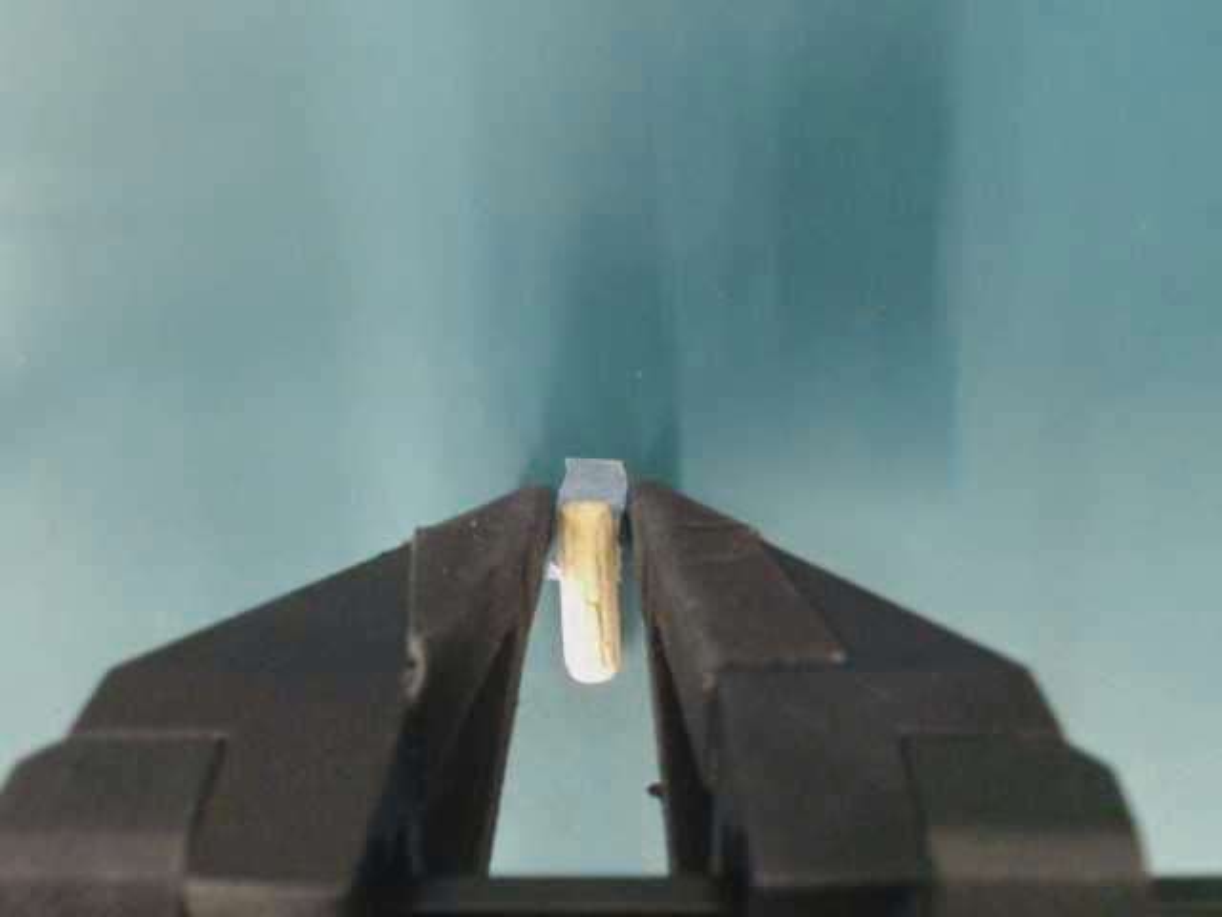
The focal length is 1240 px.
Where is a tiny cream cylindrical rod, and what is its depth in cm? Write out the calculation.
Location: (590, 591)
Edges: (582, 682), (590, 459)
Apparent size = √((590 − 582)² + (682 − 459)²) = 223 px
Real size ≈ 3.3 cm
Depth = focal length × real size ÷ apparent size = 1240 × 3.3 ÷ 223 = 18.3 cm
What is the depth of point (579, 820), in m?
0.201
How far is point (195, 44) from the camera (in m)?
0.170
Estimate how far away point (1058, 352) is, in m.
0.175
